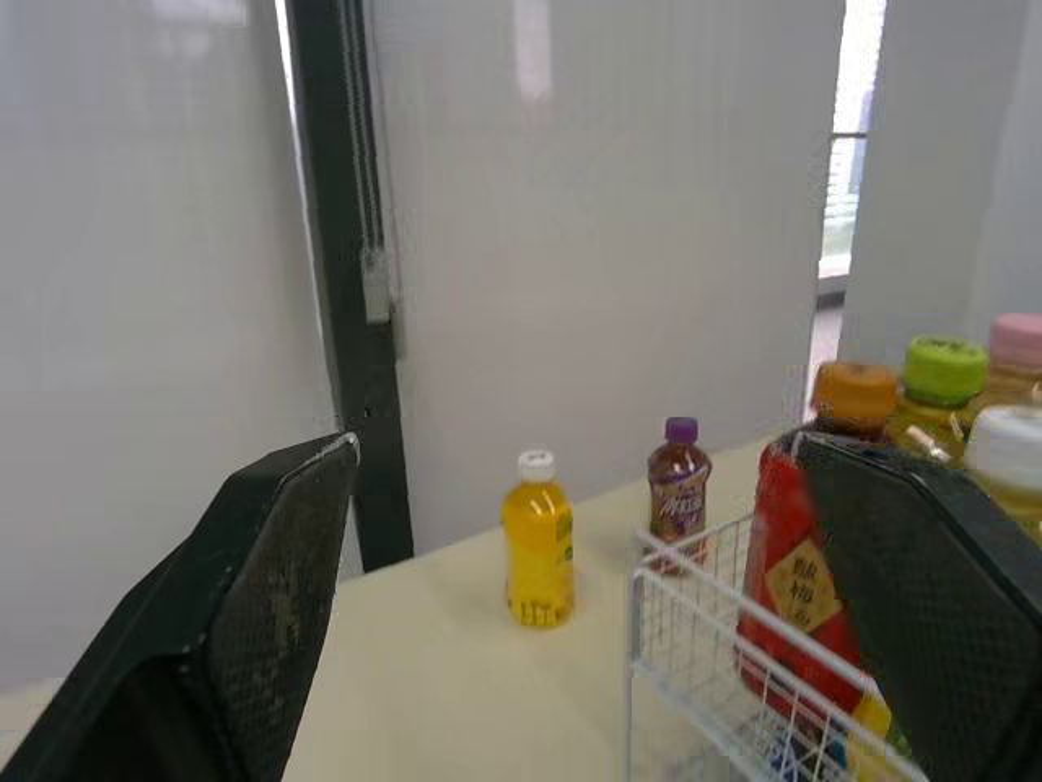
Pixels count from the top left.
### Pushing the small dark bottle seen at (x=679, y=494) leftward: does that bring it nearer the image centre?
yes

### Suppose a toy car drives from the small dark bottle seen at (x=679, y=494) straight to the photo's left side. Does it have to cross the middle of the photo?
yes

